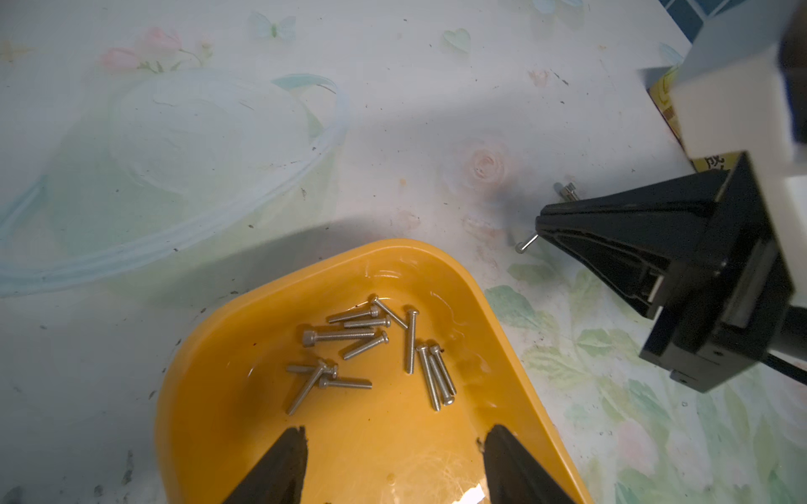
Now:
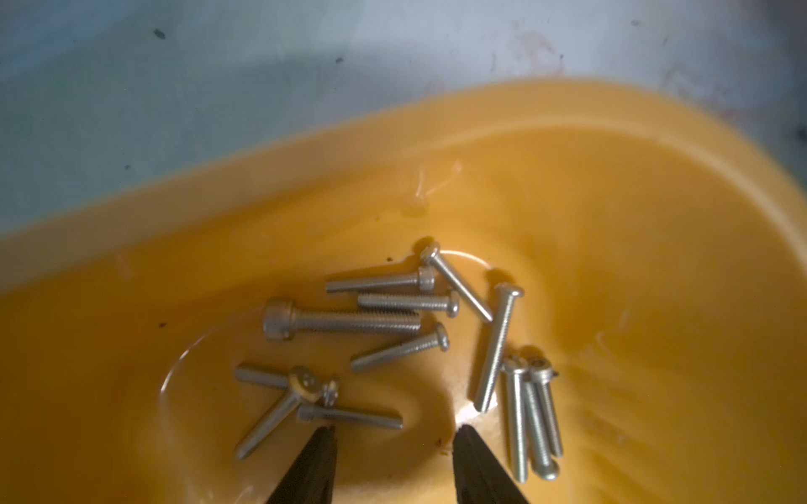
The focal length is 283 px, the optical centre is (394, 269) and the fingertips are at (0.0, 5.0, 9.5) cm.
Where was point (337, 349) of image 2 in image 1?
[335, 348]
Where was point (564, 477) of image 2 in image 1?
[459, 404]
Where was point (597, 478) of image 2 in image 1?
[474, 402]
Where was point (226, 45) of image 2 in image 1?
[279, 227]
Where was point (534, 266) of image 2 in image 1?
[421, 301]
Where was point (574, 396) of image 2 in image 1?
[451, 356]
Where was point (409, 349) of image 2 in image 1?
[370, 345]
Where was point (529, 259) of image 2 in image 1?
[418, 298]
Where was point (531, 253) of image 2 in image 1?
[419, 295]
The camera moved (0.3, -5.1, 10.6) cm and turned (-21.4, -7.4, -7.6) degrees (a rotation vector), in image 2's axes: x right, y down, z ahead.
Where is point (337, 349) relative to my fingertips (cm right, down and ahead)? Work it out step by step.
Match in image 1: (335, 348)
Lens distortion: small
Without the rotation = (335, 348) rotated by (21.4, 7.4, 7.6) degrees = (371, 234)
Shift in y = 234 − 349 = -115 px
Pixels from centre = 234 − 269 = -35 px
Depth = (focal length × move down − pixels from centre × move ahead) ÷ shift = (283 × (-5.1) − (-35) × 10.6) ÷ (-115) = (-1443.3 − (-371)) ÷ (-115) = -1072.3 ÷ (-115) = 9.3 cm
Right of the camera ≈ -1.9 cm
Down from the camera ≈ 2.4 cm
From the fingertips = (right, down, depth) − fingertips = (-1.9, 2.4, 9.3) − (0.0, 5.0, 9.5) = (-1.9, -2.6, -0.2) cm
Between the fingers? no
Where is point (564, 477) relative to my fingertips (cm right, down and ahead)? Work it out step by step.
Match in image 1: (459, 404)
Lens distortion: small
Without the rotation = (459, 404) rotated by (21.4, 7.4, 7.6) degrees = (480, 301)
Shift in y = 301 − 477 = -176 px
Pixels from centre = 301 − 269 = 32 px
Depth = (focal length × move down − pixels from centre × move ahead) ÷ shift = (283 × (-5.1) − 32 × 10.6) ÷ (-176) = (-1443.3 − 339.2) ÷ (-176) = -1782.5 ÷ (-176) = 10.1 cm
Right of the camera ≈ 6.1 cm
Down from the camera ≈ 7.0 cm
From the fingertips = (right, down, depth) − fingertips = (6.1, 7.0, 10.1) − (0.0, 5.0, 9.5) = (6.1, 2.0, 0.6) cm
Between the fingers? no
